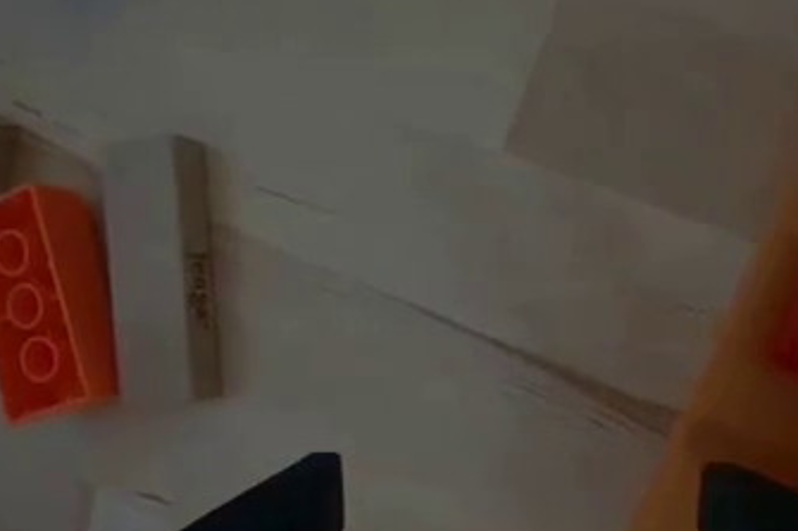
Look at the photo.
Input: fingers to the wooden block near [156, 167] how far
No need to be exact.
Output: 16 centimeters.
